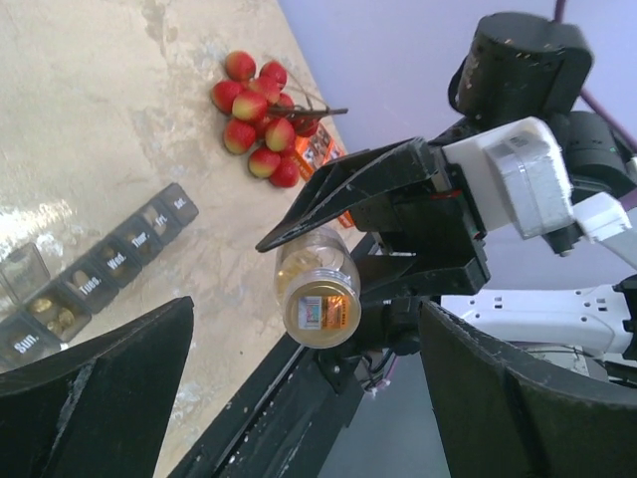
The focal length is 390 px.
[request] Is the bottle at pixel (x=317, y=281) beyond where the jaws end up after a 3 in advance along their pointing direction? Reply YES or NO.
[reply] NO
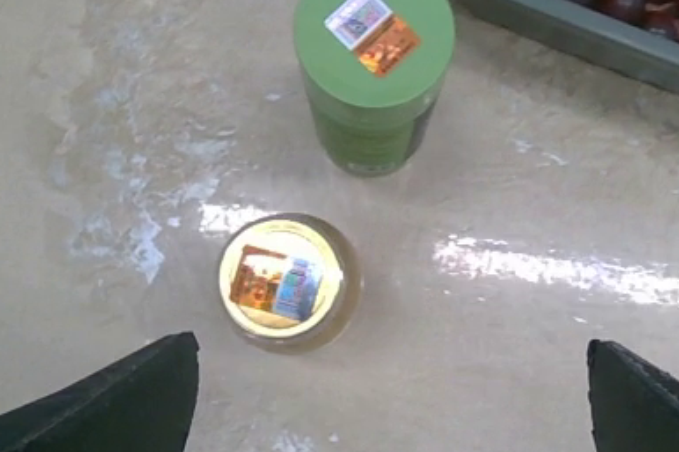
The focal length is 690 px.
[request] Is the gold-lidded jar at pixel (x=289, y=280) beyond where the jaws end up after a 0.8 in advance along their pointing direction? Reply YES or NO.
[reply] YES
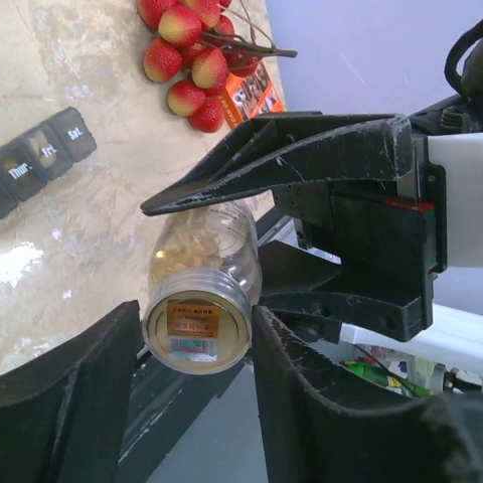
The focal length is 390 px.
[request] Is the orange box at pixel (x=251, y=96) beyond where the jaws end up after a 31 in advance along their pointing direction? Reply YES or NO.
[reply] NO
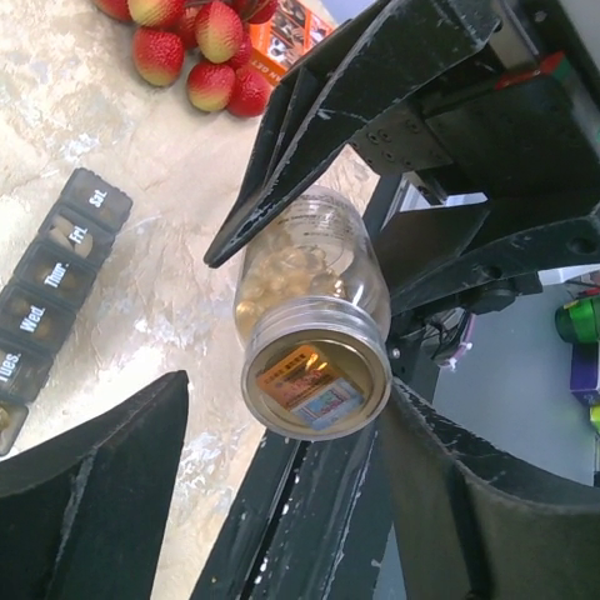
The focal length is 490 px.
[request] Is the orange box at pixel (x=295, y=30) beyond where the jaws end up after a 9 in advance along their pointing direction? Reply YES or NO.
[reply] YES
